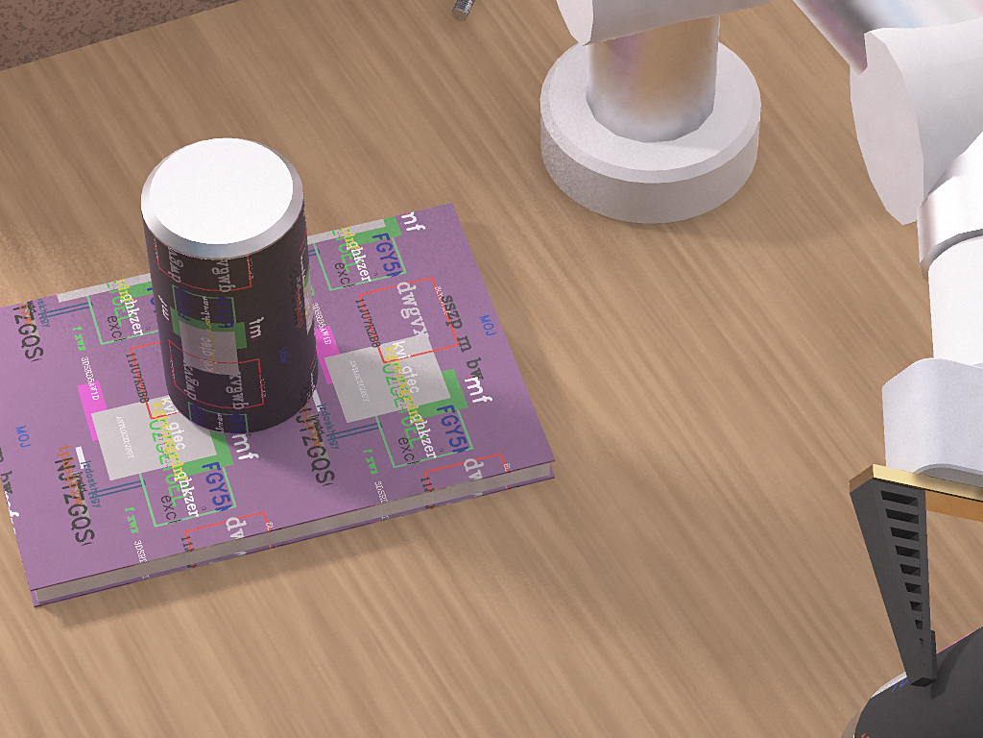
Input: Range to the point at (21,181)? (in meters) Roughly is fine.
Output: about 1.5 m
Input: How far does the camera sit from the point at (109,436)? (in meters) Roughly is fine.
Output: about 1.4 m
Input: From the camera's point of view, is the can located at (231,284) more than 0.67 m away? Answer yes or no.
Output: yes
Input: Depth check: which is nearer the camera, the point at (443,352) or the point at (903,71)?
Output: the point at (903,71)
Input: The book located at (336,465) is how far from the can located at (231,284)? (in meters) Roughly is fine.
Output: about 0.1 m
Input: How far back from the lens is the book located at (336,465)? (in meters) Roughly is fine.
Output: about 1.4 m
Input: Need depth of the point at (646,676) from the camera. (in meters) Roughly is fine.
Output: about 1.3 m
